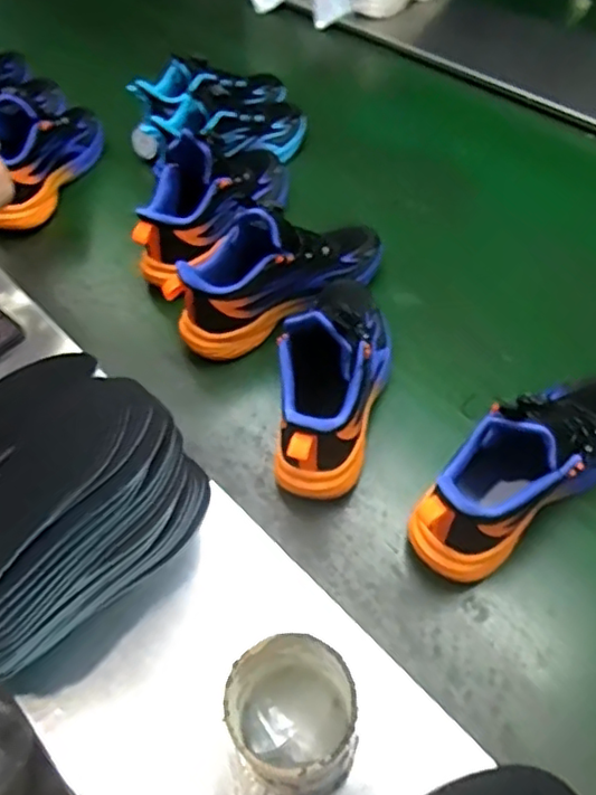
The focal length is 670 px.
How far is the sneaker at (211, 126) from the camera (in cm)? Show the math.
Edge pixels: (136, 126), (307, 129)
Physical span across the line of sight ≈ 24.3 cm
Span in the image = √((307 - 136)² + (129 - 126)²) = 171 px
Depth = focal length · physical span / span in the image = 670 · 24.3 / 171 = 95.2 cm
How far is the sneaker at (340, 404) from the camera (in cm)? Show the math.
Edge pixels: (339, 282), (330, 500)
Physical span across the line of sight ≈ 21.5 cm
Span in the image = √((339 - 330)² + (500 - 282)²) = 218 px
Depth = focal length · physical span / span in the image = 670 · 21.5 / 218 = 66.1 cm
